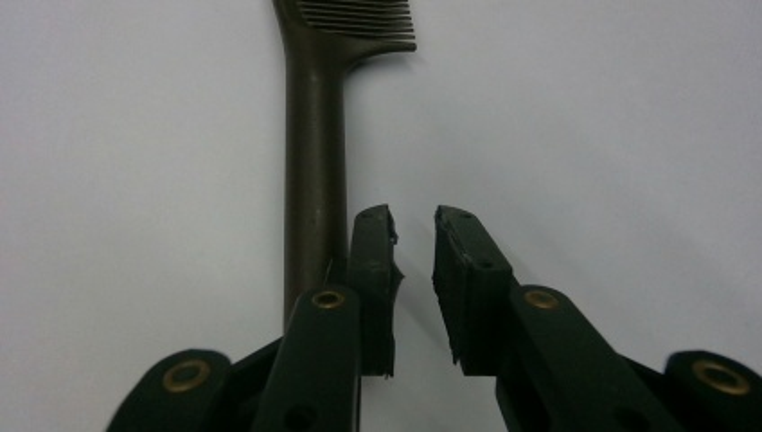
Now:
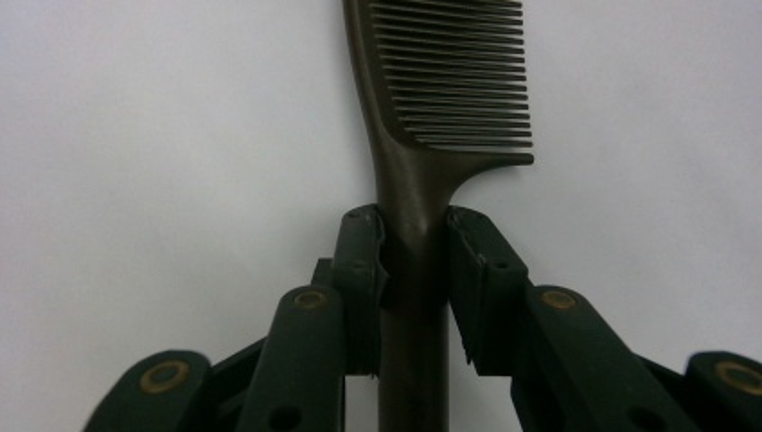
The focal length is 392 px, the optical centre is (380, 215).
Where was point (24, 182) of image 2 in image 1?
[19, 74]
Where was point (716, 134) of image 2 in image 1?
[577, 34]
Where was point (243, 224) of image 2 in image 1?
[185, 103]
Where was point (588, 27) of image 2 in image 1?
out of view
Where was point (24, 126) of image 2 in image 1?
[24, 36]
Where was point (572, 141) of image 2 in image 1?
[453, 40]
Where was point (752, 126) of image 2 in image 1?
[607, 28]
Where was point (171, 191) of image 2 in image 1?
[130, 80]
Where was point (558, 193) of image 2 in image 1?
[445, 79]
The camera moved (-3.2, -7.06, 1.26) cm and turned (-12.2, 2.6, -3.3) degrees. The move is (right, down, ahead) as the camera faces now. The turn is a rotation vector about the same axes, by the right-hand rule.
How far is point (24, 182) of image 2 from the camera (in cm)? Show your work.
Same point in image 1: (19, 74)
Lens distortion: small
Without the rotation = (19, 74) rotated by (12.2, -2.6, 3.3) degrees = (-49, -66)
Parallax in y = -66 - 182 = -248 px
Pixels from centre = -66 - 215 = -281 px
Depth = (focal length * move down - pixels from centre * move ahead) / parallax = (392 * (-7.06) - (-281) * 1.26) / (-248) = (-2767.52 - (-354.06)) / (-248) = -2413.46 / (-248) = 9.7 cm
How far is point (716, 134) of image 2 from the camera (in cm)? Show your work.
Same point in image 1: (577, 34)
Lens distortion: small
Without the rotation = (577, 34) rotated by (12.2, -2.6, 3.3) degrees = (593, -61)
Parallax in y = -61 - 134 = -195 px
Pixels from centre = -61 - 215 = -276 px
Depth = (focal length * move down - pixels from centre * move ahead) / parallax = (392 * (-7.06) - (-276) * 1.26) / (-195) = (-2767.52 - (-347.76)) / (-195) = -2419.76 / (-195) = 12.4 cm
